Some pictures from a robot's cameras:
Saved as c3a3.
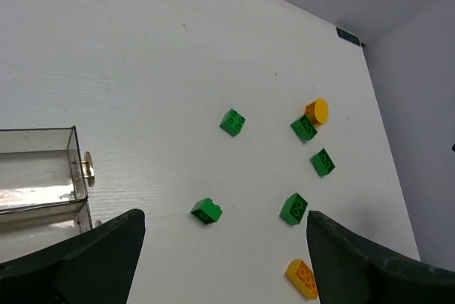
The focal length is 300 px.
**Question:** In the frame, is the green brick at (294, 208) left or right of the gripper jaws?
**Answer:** right

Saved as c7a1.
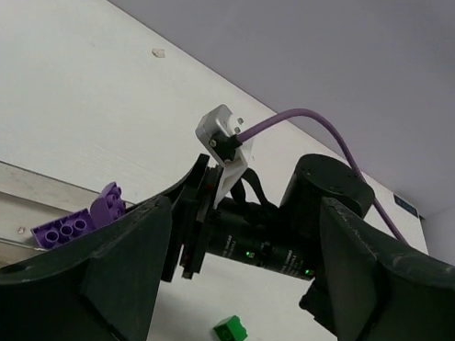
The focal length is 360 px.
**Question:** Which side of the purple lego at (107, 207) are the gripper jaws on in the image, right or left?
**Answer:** right

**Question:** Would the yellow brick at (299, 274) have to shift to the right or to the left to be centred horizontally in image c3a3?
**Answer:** left

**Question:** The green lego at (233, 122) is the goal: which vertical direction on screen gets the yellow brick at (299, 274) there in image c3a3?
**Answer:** up

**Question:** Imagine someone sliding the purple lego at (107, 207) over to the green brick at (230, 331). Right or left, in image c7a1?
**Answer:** right

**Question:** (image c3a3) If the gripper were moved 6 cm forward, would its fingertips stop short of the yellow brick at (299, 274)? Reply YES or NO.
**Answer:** YES

